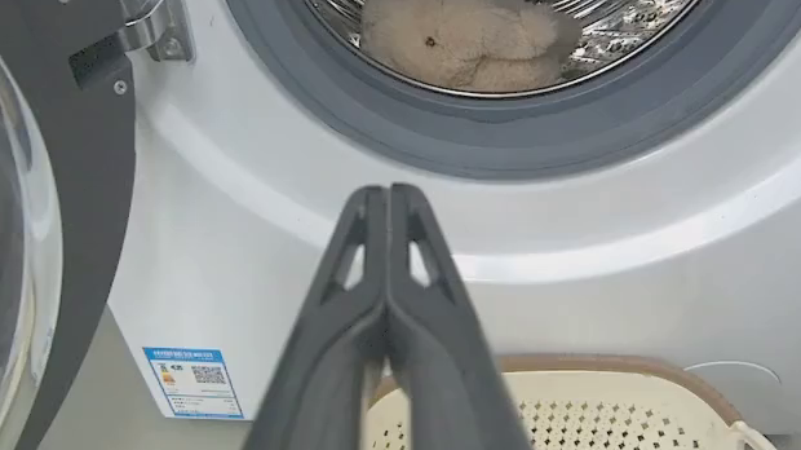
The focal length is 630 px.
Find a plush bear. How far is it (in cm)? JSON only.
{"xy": [460, 38], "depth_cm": 52.8}
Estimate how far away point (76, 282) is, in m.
0.335
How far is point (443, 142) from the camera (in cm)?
41.6
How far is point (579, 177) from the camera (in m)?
0.424
